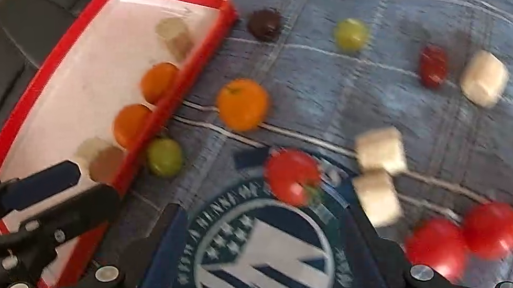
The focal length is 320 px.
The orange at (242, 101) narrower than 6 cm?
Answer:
Yep
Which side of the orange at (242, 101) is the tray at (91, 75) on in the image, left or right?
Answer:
Left
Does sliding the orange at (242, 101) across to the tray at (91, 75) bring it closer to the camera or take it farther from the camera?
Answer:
Farther
